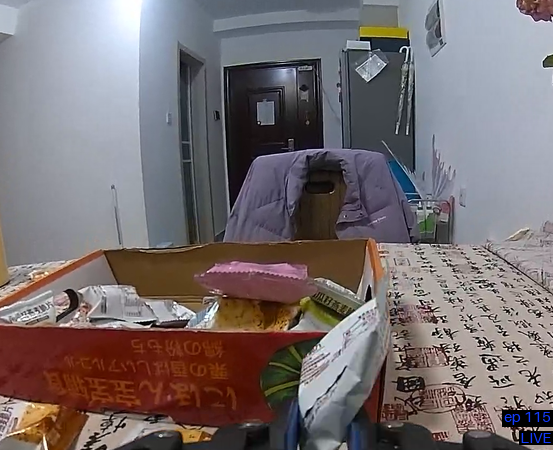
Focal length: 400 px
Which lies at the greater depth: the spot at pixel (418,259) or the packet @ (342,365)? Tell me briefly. the spot at pixel (418,259)
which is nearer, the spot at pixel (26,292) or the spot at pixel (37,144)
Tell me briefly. Looks like the spot at pixel (26,292).
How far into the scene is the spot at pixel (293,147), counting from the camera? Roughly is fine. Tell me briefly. The spot at pixel (293,147) sits about 4.88 metres away.
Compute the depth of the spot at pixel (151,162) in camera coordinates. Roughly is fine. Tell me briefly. I'd estimate 2.99 metres.
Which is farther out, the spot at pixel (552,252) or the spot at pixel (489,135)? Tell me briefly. It would be the spot at pixel (489,135).
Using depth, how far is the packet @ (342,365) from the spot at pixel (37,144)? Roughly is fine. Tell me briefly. That's roughly 3.51 metres.
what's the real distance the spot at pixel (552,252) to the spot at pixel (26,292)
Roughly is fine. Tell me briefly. Approximately 0.75 metres.
